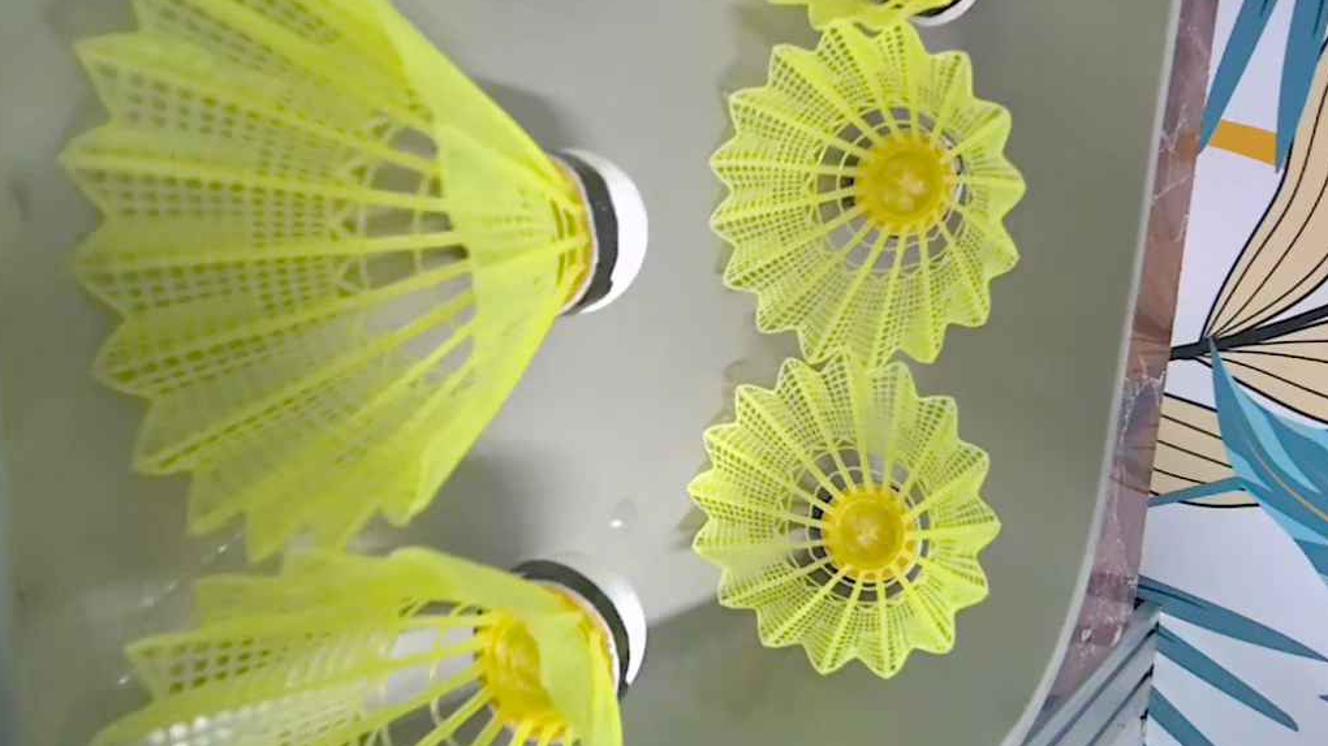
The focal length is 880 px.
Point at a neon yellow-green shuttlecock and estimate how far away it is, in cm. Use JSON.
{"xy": [872, 184], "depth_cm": 20.2}
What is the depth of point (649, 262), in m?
0.179
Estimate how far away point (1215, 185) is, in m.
0.543
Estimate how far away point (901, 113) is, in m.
0.197
